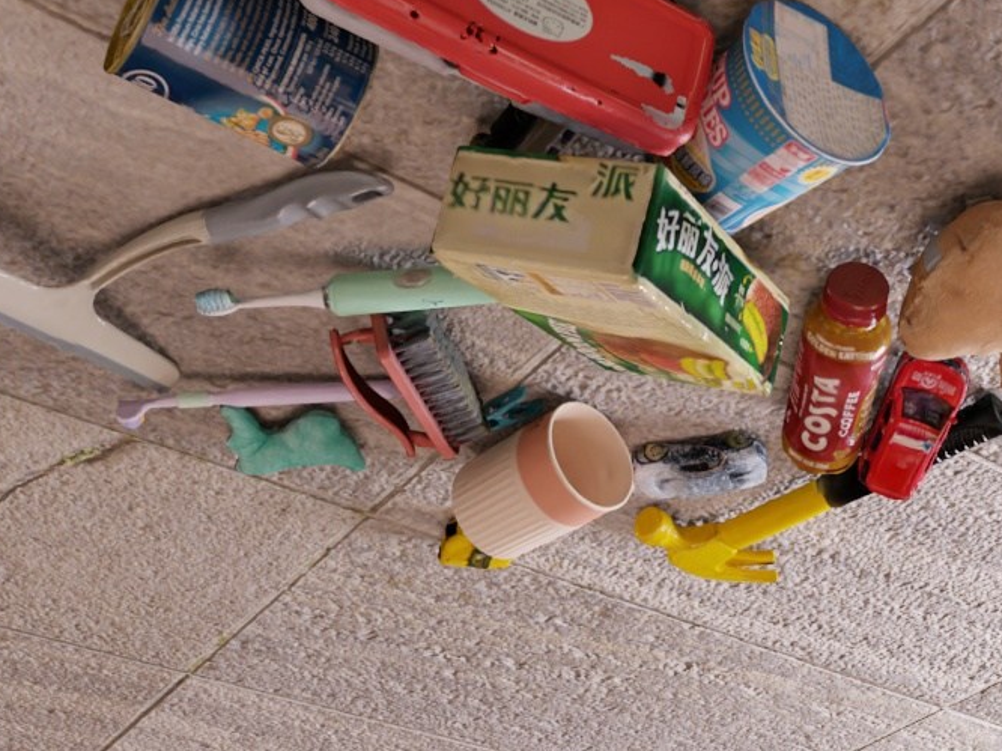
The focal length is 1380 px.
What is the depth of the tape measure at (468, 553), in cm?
109.7
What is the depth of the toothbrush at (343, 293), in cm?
83.8
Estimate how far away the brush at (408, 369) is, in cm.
90.4
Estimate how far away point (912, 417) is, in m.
0.935
